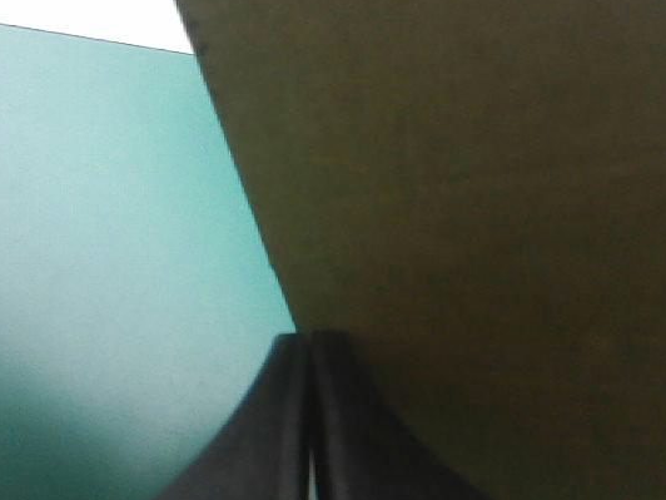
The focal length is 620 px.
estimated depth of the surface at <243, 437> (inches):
3.2
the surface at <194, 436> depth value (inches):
16.6
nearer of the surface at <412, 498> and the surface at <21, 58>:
surface at <412, 498>
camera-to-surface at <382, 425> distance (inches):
3.3
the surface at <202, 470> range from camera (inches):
2.9
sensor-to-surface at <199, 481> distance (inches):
2.8
